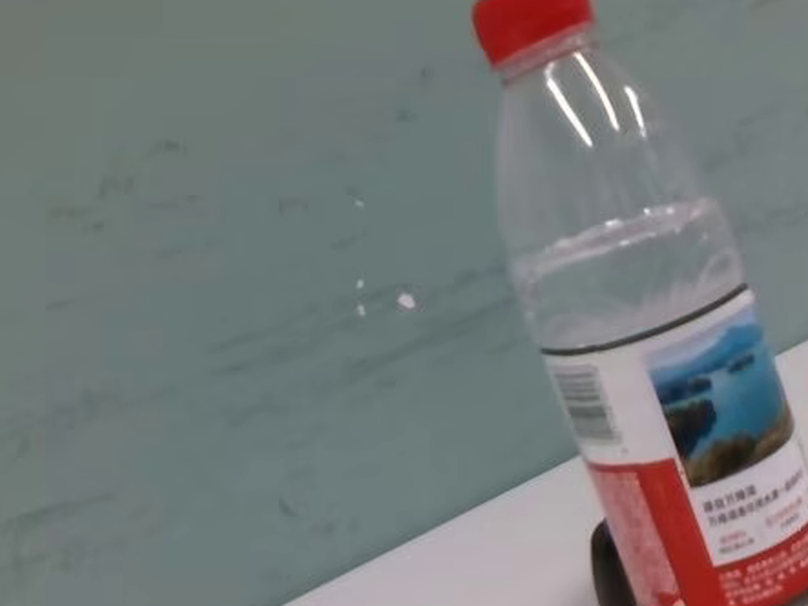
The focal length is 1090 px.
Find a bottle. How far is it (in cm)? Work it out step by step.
Position in the image: (624, 261)
Edges: (553, 378), (753, 303)
Size in the image = sqrt((753 - 553)^2 + (378 - 303)^2) = 214 px
Physical size ≈ 5.9 cm
Depth = focal length * physical size / size in the image = 1090 * 5.9 / 214 = 30.1 cm
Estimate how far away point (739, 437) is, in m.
0.306
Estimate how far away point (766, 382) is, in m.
0.310
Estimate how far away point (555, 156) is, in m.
0.306
